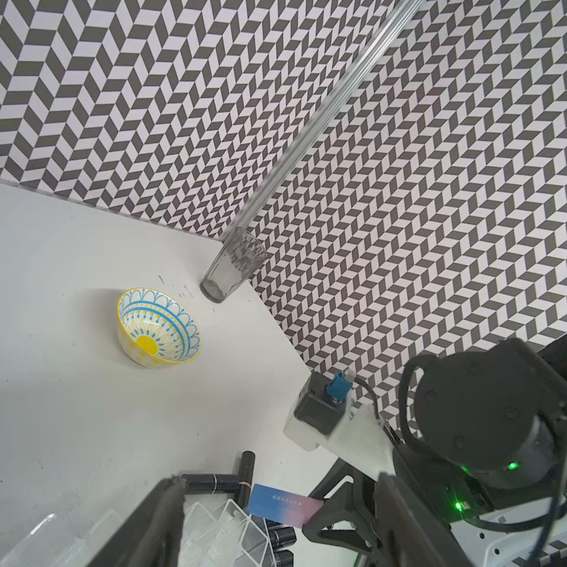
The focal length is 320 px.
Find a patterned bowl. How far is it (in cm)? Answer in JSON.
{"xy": [159, 333], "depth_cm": 47.8}
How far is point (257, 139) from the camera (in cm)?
73.6
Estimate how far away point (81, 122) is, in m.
0.485
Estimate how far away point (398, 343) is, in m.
0.726
